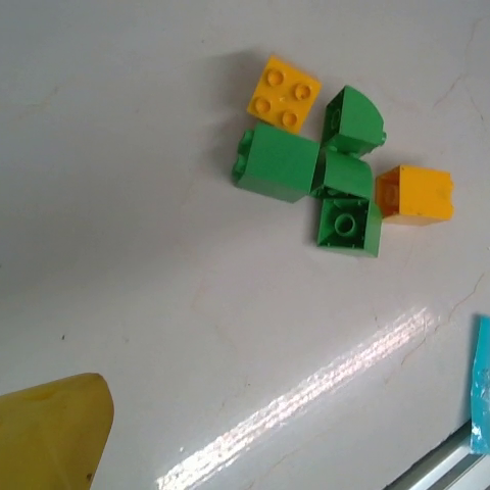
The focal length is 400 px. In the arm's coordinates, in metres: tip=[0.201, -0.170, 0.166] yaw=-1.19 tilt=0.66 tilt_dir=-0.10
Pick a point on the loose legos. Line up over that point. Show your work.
Loose legos: at (334, 174)
Going straight down, the gripper lands at: (222, 336)
Error right in the picture ≈ 0.059 m
Error up in the picture ≈ 0.094 m
Picture right, in the arm's axes = (cos(yaw), sin(yaw)) = (cos(-1.19), sin(-1.19)) = (0.372, -0.928)
Picture up, in the arm's axes = (-sin(yaw), cos(yaw)) = (0.928, 0.372)
Move = error right × picture right + error up × picture up = 0.059 × (0.372, -0.928) + 0.094 × (0.928, 0.372) = (0.109, -0.020) m
Target = tip + move = (0.201, -0.170) + (0.109, -0.020) = (0.310, -0.190) m
Distance to move = √(0.109² + (-0.020)²) = 0.111 m
Lined up already (within 0.02 m)? 0.111 ≥ 0.02, so no
